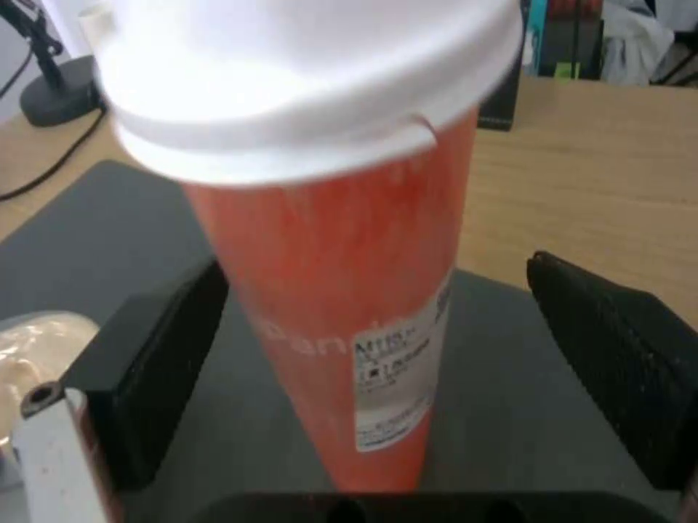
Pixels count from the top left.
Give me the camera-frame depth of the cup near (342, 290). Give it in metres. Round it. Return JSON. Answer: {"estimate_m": 0.08}
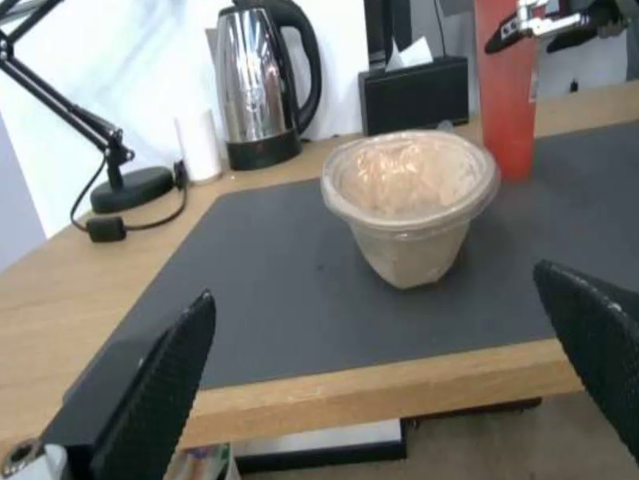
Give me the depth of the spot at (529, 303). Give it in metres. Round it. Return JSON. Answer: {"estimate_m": 0.27}
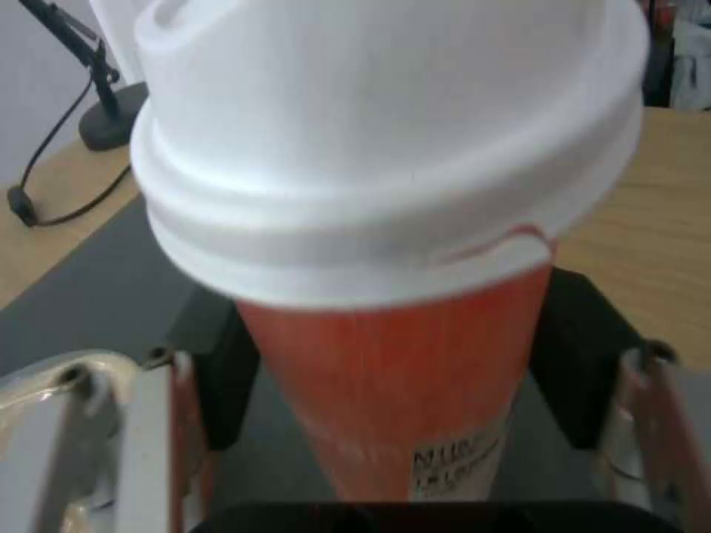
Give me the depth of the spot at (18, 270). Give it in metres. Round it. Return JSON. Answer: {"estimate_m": 0.38}
